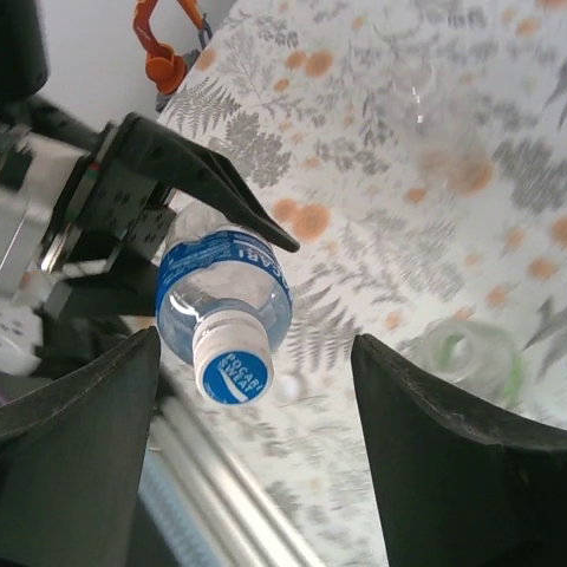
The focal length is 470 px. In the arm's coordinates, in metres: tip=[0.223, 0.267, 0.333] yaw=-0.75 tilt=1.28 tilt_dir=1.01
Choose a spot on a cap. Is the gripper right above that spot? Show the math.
Cap: pixel (235, 373)
Spot straight below the gripper: (453, 412)
Offset right in the image ≈ -0.020 m
Offset up in the image ≈ -0.006 m (as if seen from straight overhead; perspective puts the point's pixel above the landing spot)
Image right, in the arm's axes = (cos(yaw), sin(yaw)) = (cos(-0.75), sin(-0.75)) = (0.732, -0.682)
Image up, in the arm's axes = (-sin(yaw), cos(yaw)) = (0.682, 0.732)
Move = offset right × image right + offset up × image up = -0.020 × (0.732, -0.682) + (-0.006) × (0.682, 0.732) = (-0.019, 0.009) m
Goal = tip + move = (0.223, 0.267) + (-0.019, 0.009) = (0.204, 0.276) m
Distance to move = √((-0.019)² + 0.009²) = 0.021 m
Lined up (within 0.02 m)? 0.021 ≥ 0.02, so no
